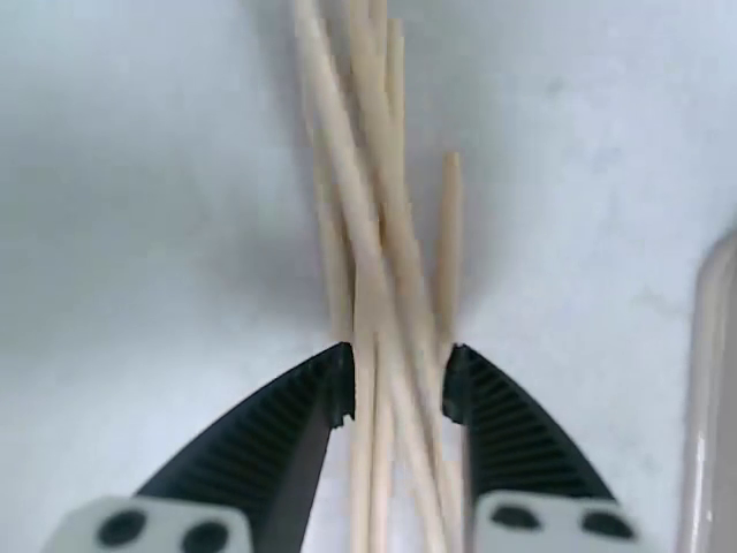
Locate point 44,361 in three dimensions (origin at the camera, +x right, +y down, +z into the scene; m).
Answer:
(-0.086, 0.022, 0.134)

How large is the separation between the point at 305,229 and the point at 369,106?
1.41 inches

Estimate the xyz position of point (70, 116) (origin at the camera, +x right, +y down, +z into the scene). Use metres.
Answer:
(-0.073, -0.038, 0.123)

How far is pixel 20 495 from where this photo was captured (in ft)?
0.462

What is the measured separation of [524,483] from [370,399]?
0.056 m

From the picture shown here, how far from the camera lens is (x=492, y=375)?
0.385 ft

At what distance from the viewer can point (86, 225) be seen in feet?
0.422

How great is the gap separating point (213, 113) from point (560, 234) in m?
0.097

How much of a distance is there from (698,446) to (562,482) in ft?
0.352

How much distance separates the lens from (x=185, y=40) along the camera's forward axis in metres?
0.123

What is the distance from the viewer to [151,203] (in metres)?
0.130

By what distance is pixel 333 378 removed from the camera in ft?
0.399

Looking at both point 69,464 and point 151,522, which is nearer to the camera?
point 151,522

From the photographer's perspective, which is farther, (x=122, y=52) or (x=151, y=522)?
(x=122, y=52)

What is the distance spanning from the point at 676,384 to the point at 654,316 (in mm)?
24

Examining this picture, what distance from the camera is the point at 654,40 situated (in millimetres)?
137

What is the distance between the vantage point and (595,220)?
145 millimetres

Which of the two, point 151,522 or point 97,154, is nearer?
point 151,522

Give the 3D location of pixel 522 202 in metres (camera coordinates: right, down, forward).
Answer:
(0.039, -0.020, 0.141)

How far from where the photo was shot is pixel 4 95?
0.393ft

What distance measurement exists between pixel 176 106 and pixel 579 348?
127mm
